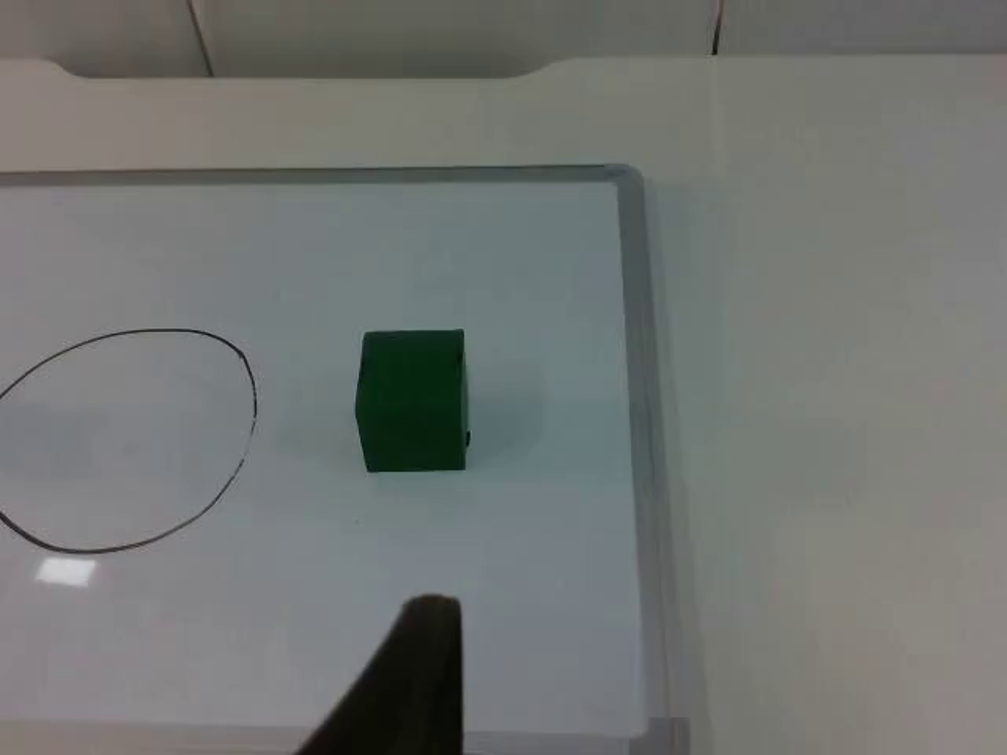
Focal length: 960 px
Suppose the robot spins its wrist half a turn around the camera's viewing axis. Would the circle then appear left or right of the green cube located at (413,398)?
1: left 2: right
2
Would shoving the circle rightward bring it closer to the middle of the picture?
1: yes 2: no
1
